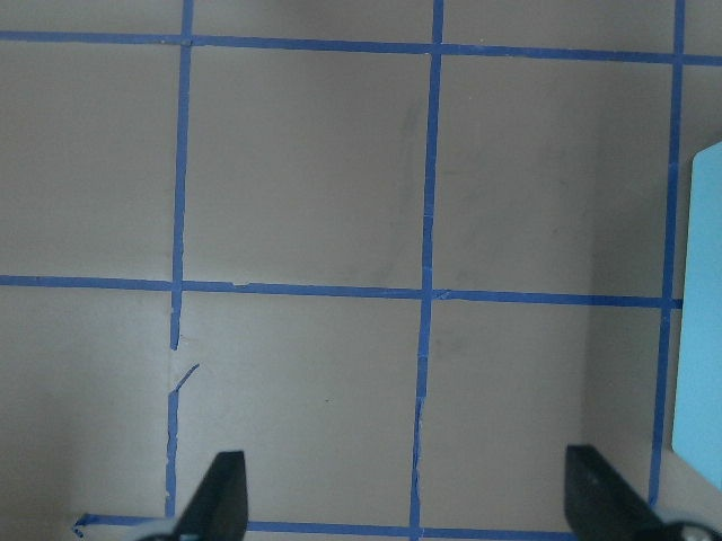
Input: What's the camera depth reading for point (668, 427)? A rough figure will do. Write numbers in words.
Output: Five hundred twenty-two millimetres.
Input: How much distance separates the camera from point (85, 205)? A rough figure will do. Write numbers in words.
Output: Five hundred eleven millimetres.
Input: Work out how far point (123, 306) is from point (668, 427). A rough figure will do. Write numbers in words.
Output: Five hundred fifty-eight millimetres.
